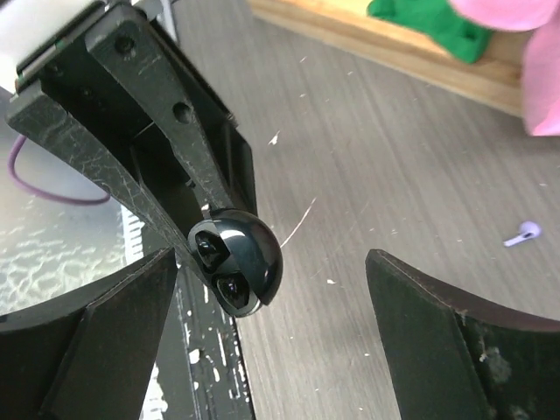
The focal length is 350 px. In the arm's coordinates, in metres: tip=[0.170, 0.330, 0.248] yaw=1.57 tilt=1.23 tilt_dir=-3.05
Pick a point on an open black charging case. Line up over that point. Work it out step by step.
Open black charging case: pixel (246, 249)
Going straight down, the gripper lands at: (270, 255)
Gap right in the picture ≈ -0.006 m
Gap up in the picture ≈ -0.001 m
Picture right, in the arm's axes = (cos(yaw), sin(yaw)) = (cos(1.57), sin(1.57)) = (0.001, 1.000)
Picture up, in the arm's axes = (-sin(yaw), cos(yaw)) = (-1.000, 0.001)
Move = gap right × picture right + gap up × picture up = -0.006 × (0.001, 1.000) + (-0.001) × (-1.000, 0.001) = (0.001, -0.006) m
Goal = tip + move = (0.170, 0.330) + (0.001, -0.006) = (0.171, 0.324) m
Distance to move = √(0.001² + (-0.006)²) = 0.006 m
Lined up already (within 0.02 m)? 0.006 < 0.02, so yes
